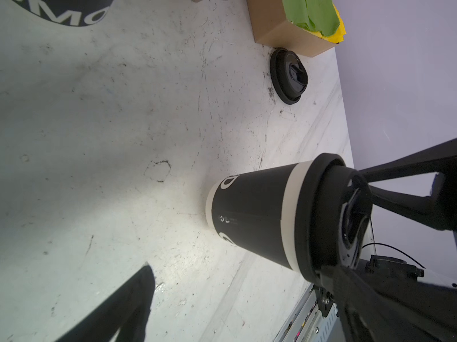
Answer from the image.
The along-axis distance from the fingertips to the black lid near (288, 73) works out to 11.4 in.
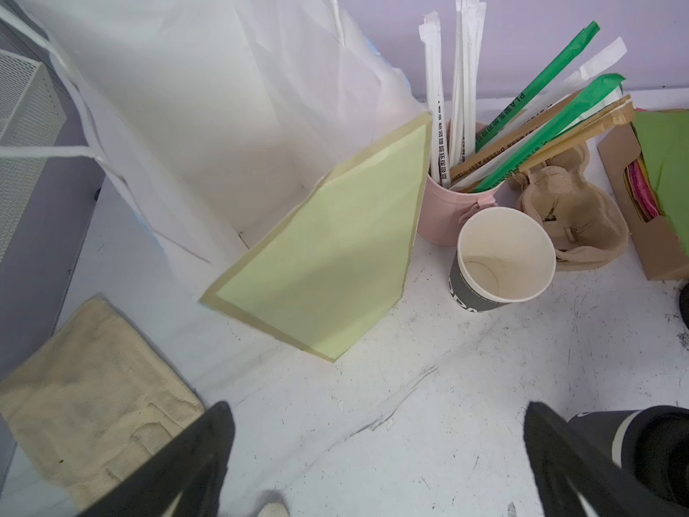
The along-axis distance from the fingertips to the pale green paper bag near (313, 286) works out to 2.6 in.
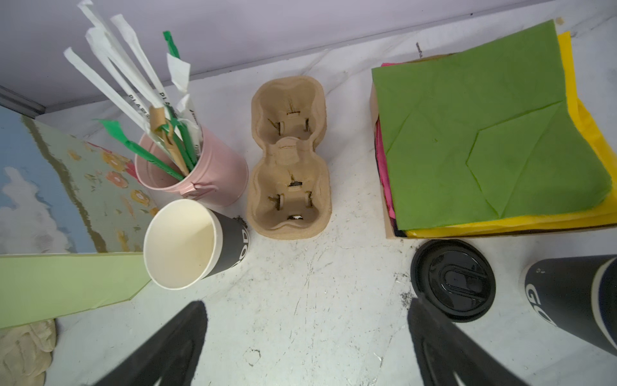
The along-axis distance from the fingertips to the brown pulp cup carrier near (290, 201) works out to 8.0 in.
